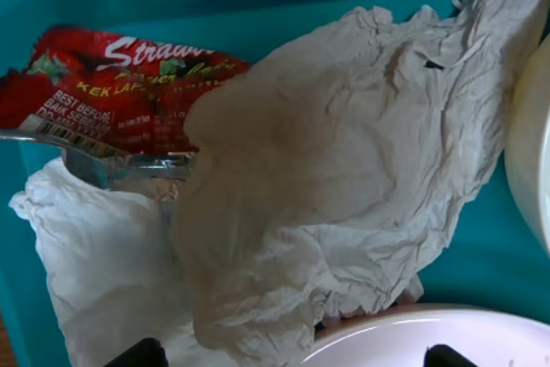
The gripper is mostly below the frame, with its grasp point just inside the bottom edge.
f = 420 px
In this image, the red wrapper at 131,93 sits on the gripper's left.
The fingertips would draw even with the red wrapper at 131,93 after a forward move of 5.7 cm.
